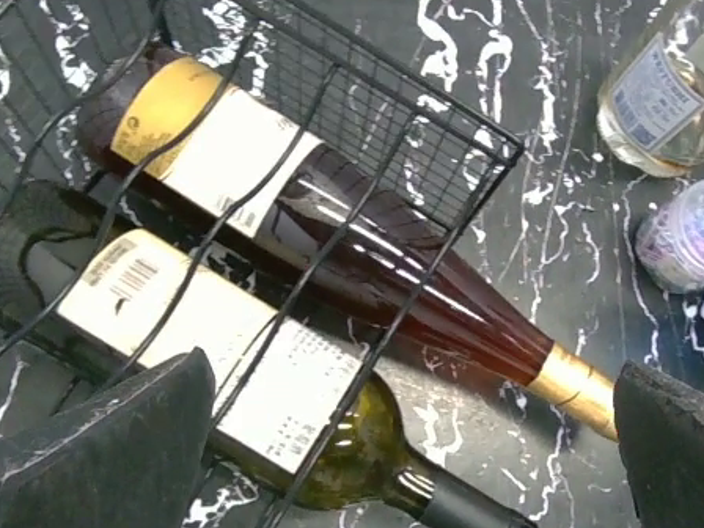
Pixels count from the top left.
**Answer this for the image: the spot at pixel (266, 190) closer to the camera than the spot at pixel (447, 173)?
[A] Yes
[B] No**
A

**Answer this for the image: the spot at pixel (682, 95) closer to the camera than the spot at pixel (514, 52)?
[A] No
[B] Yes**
B

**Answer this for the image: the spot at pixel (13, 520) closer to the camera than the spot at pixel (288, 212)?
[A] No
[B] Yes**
B

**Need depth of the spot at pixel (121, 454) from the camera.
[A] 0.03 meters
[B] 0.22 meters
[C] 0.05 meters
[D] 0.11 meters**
D

